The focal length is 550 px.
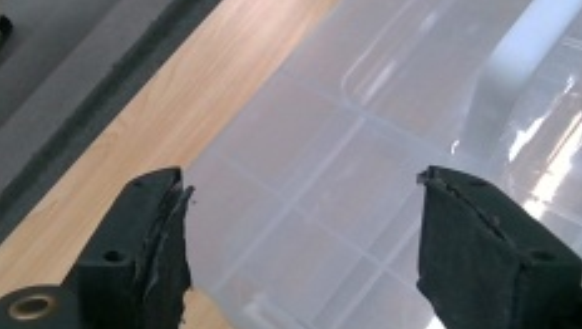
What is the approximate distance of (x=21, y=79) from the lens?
1632 mm

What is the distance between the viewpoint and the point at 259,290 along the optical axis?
189 mm

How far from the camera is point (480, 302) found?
0.084m

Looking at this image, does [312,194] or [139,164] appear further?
[139,164]

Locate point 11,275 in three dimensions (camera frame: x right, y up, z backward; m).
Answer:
(-0.244, -0.096, -0.454)

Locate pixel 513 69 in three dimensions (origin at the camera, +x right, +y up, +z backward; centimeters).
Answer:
(5.9, 2.6, -15.2)

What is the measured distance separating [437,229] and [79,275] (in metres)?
0.062

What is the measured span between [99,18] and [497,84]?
1.715 metres

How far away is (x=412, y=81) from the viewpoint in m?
0.219

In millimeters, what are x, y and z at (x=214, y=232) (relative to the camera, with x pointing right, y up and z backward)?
(-29, -26, -204)

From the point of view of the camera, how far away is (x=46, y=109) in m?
1.522

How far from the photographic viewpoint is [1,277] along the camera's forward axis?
455mm

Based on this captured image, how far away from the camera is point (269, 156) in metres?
0.215

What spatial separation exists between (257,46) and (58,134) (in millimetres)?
1116

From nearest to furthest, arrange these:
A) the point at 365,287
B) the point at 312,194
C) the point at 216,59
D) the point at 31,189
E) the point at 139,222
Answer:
the point at 139,222 < the point at 365,287 < the point at 312,194 < the point at 216,59 < the point at 31,189

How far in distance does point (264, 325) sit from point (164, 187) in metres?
0.103

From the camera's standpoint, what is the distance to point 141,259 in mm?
75

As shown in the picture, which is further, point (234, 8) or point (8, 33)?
point (8, 33)

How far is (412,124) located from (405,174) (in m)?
0.022

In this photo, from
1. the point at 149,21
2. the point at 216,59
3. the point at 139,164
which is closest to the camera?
the point at 139,164

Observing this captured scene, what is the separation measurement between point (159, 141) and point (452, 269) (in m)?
0.420

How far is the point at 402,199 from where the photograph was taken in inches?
7.65
